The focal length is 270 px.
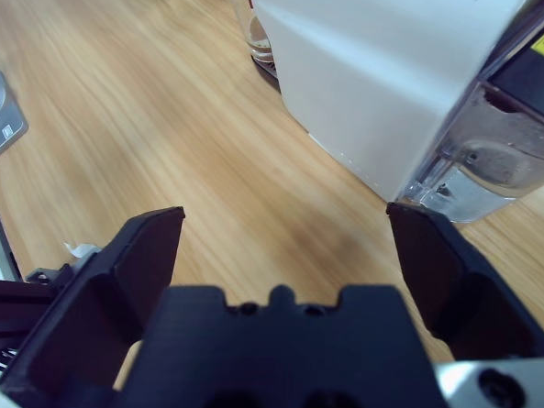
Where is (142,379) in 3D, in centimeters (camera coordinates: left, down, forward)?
(2.1, 2.8, 4.2)

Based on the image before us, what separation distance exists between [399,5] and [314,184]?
185 millimetres

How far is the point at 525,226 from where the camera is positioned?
244 millimetres

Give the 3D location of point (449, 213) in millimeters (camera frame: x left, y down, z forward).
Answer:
(-151, 8, 226)

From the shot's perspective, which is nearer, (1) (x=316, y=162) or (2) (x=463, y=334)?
(2) (x=463, y=334)

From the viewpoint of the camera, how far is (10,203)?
37.8 cm

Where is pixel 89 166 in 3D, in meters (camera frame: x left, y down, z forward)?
(0.241, -0.049, 0.372)

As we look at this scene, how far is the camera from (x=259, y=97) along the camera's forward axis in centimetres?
35.6

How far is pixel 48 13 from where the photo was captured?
0.52 m

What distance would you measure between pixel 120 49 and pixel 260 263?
15.92 inches

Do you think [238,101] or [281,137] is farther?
[238,101]

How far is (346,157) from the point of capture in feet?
0.92

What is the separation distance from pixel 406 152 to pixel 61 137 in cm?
44.9

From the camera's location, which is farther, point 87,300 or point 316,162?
point 316,162

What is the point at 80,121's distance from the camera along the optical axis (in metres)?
0.40

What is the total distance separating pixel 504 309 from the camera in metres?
0.06

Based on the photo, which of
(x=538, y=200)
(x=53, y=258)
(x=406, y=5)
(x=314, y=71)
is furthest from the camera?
(x=53, y=258)

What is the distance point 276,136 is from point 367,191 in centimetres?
12.5

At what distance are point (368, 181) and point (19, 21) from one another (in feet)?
2.36

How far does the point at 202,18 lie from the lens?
16.79 inches

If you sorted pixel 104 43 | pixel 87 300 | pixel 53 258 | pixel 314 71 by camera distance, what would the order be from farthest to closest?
pixel 104 43
pixel 53 258
pixel 314 71
pixel 87 300

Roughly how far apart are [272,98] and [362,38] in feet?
0.65

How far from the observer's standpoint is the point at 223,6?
0.43 m
